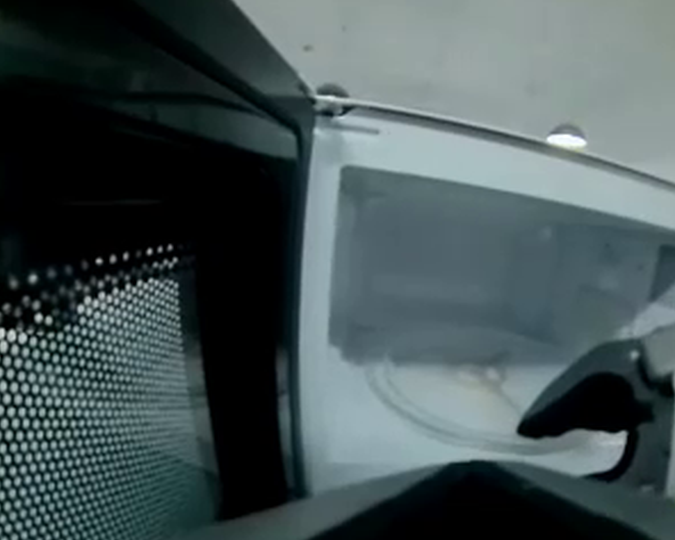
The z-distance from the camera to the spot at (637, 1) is 176.4 cm.
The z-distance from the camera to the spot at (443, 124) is 17.0 cm.
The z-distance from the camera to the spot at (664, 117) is 255.6 cm.
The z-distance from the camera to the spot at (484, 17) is 276.0 cm.
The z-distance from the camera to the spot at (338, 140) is 17.4 cm.
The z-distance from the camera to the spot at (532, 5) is 240.1 cm.
